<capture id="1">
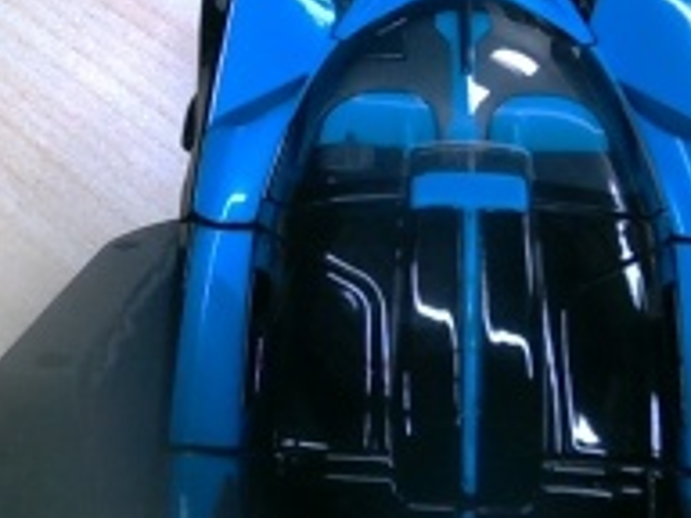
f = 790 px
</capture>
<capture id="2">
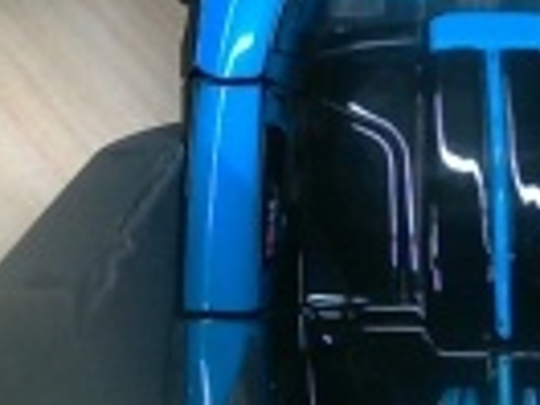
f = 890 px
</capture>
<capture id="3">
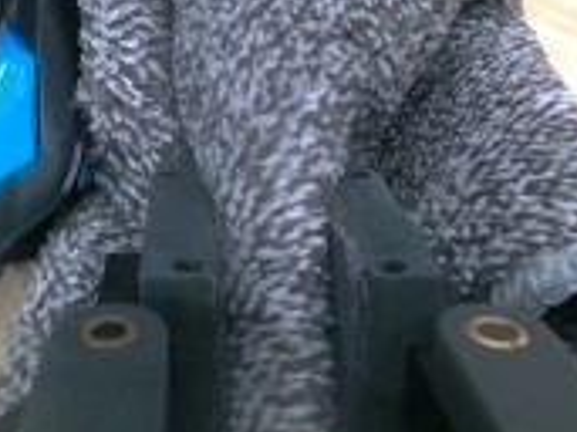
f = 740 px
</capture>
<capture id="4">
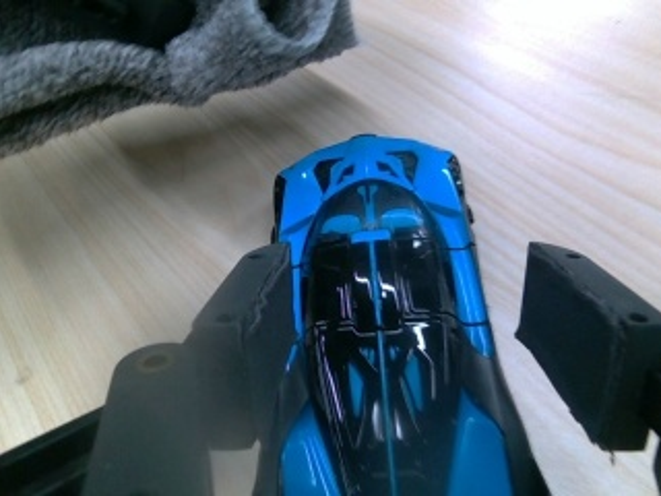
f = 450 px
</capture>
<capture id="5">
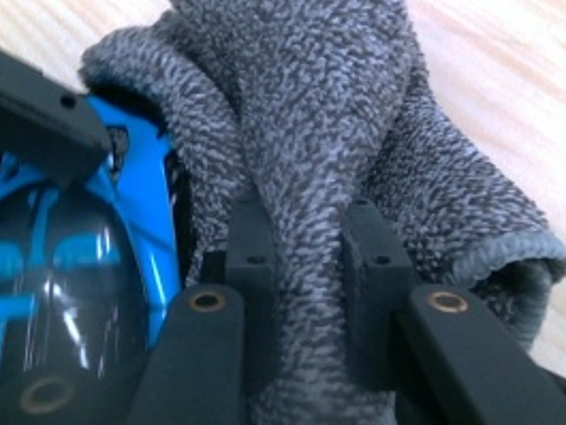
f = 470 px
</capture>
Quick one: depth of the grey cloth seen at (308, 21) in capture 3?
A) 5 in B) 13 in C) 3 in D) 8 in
C) 3 in

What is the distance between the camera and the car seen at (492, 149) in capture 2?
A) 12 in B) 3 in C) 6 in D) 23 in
B) 3 in

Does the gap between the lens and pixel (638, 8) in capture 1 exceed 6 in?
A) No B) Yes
A) No

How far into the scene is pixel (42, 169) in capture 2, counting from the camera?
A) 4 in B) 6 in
B) 6 in

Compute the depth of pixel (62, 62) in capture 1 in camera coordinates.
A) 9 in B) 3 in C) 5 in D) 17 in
C) 5 in

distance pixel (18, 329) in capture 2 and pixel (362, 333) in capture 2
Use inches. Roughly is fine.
1 in

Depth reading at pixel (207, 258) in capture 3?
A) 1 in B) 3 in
B) 3 in

